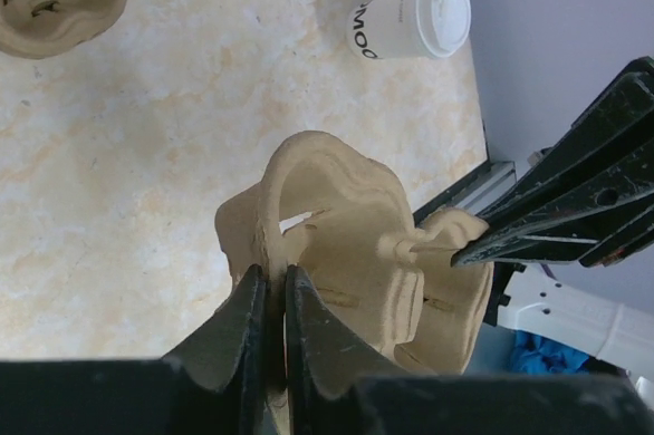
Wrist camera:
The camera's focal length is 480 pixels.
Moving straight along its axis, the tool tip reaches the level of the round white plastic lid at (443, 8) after 38.6 cm.
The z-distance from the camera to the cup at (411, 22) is 48.1 cm.
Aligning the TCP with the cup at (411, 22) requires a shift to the right.
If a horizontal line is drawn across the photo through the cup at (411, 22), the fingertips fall below it.
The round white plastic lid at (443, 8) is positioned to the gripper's right.
